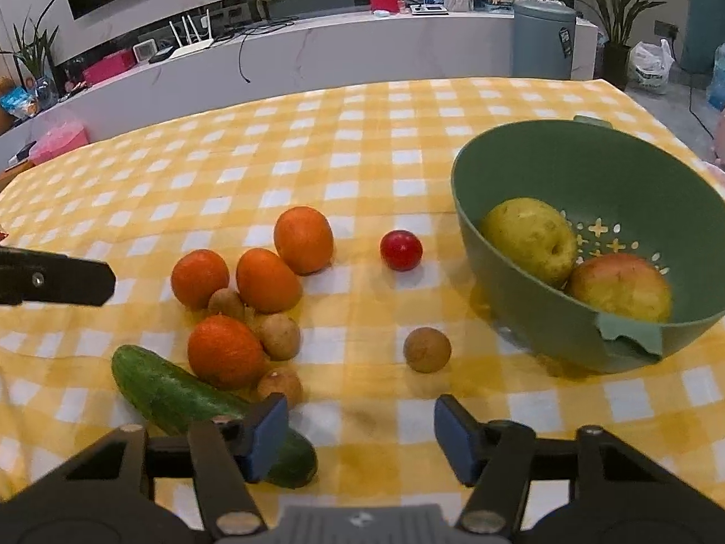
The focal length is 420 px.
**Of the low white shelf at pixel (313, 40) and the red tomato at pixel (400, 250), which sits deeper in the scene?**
low white shelf

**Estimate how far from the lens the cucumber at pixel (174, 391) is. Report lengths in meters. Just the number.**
0.211

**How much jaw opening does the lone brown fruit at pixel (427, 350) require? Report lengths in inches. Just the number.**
1.1

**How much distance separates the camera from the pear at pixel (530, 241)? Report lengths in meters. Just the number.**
0.222

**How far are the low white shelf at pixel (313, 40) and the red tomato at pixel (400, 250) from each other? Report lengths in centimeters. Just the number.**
160.1

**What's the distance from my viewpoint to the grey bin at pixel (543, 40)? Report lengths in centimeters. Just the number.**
123.1

